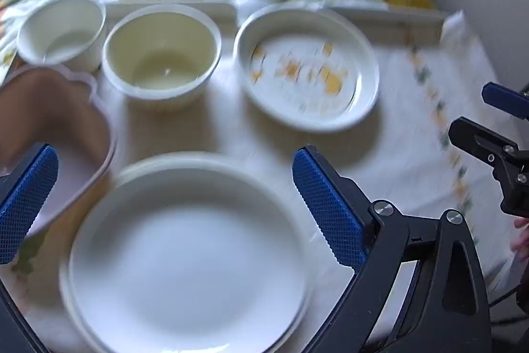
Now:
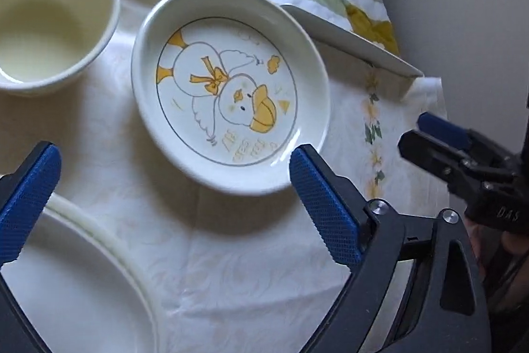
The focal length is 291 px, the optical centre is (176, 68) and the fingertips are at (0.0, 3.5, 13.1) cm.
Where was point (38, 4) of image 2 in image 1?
[159, 54]
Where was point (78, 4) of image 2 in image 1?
[188, 47]
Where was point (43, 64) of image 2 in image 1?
[176, 90]
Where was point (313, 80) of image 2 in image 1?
[361, 52]
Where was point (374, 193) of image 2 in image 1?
[440, 119]
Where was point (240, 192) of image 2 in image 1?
[332, 130]
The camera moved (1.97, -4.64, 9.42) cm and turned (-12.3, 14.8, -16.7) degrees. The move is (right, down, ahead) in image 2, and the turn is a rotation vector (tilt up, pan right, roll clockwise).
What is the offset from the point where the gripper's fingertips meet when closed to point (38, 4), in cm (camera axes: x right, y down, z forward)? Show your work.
In image 1: (159, 54)
Lens distortion: too large to triangulate
Estimated depth ~ 18.5 cm
Right of the camera ~ -9.7 cm
Down from the camera ~ -4.6 cm
Offset = (right, down, depth) - fingertips = (-9.7, -4.6, 18.5) - (0.0, 3.5, 13.1) = (-9.7, -8.1, 5.4) cm
Is that point where the fingertips would close? no
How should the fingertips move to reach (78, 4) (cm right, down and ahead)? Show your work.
In image 1: (188, 47)
Lens distortion: too large to triangulate
Estimated depth ~ 18.4 cm
Right of the camera ~ -6.5 cm
Down from the camera ~ -4.3 cm
Offset = (right, down, depth) - fingertips = (-6.5, -4.3, 18.4) - (0.0, 3.5, 13.1) = (-6.5, -7.8, 5.3) cm
Is that point where the fingertips would close? no
